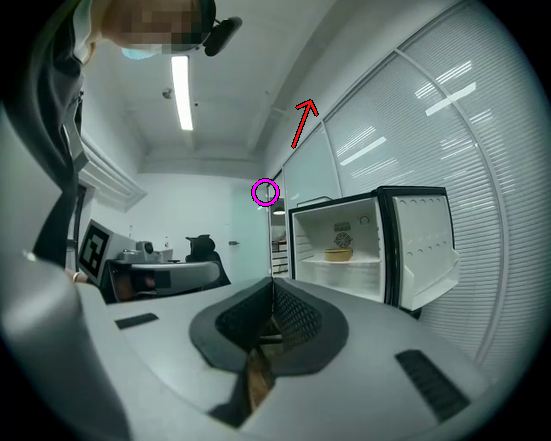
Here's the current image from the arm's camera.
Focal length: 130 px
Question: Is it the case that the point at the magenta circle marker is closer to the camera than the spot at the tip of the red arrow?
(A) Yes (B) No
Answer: (B)

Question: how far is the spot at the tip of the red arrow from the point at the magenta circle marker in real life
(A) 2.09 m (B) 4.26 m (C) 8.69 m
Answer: (A)

